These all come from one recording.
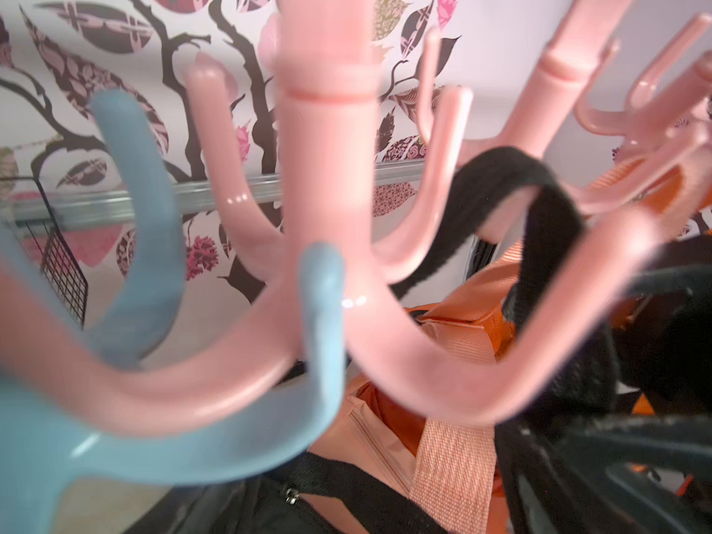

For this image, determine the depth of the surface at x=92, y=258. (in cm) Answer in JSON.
{"answer_cm": 42.8}
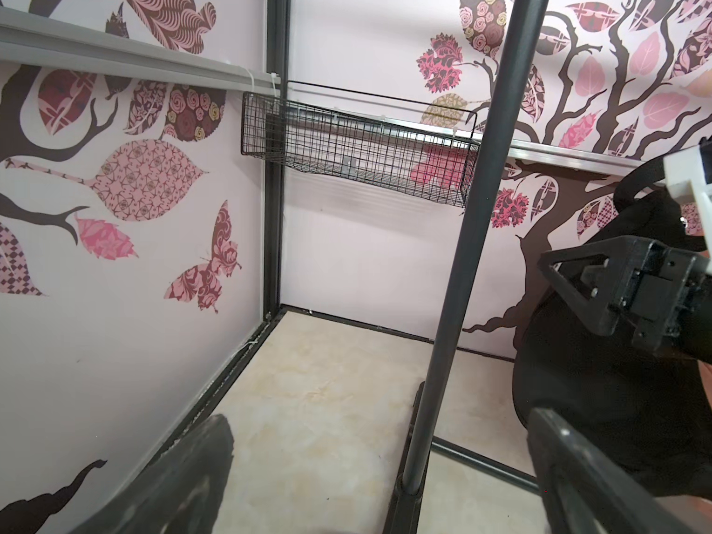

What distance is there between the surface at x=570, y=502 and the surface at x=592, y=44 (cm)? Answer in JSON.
{"answer_cm": 66.5}
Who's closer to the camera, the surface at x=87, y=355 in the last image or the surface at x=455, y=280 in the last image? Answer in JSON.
{"answer": "surface at x=455, y=280 in the last image"}
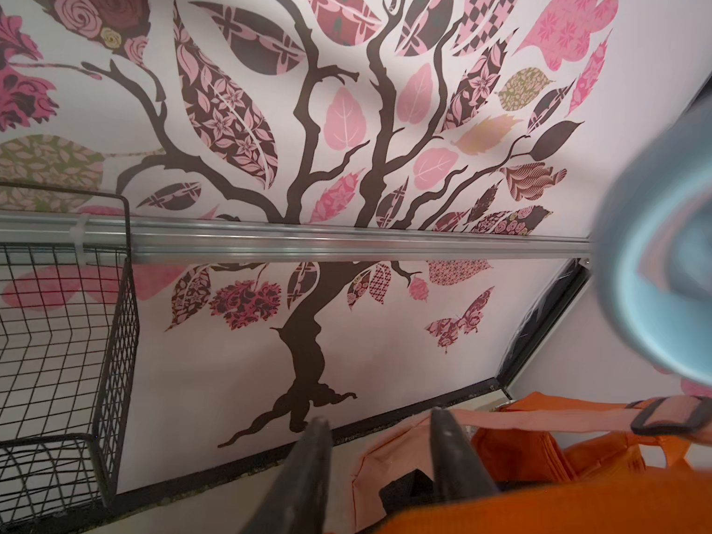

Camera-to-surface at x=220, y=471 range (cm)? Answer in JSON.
{"answer_cm": 54.1}
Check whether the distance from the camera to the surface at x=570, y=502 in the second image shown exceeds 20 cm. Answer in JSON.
{"answer": false}
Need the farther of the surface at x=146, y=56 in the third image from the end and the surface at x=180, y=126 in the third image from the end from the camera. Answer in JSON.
{"answer": "surface at x=180, y=126 in the third image from the end"}
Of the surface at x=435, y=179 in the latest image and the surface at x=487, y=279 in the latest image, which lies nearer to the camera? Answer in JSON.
{"answer": "surface at x=435, y=179 in the latest image"}
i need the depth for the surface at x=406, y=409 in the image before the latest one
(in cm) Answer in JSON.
{"answer_cm": 53.8}
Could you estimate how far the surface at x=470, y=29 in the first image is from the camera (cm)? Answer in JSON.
{"answer_cm": 49.4}
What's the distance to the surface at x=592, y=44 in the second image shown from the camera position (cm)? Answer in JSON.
{"answer_cm": 48.5}
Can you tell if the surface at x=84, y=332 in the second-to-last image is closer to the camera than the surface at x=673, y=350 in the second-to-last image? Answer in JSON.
{"answer": false}
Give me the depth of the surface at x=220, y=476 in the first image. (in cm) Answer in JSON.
{"answer_cm": 6.5}
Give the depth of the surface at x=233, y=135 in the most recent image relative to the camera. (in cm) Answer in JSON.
{"answer_cm": 28.3}
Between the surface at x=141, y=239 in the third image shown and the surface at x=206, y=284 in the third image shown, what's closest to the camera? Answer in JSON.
{"answer": "surface at x=141, y=239 in the third image shown"}
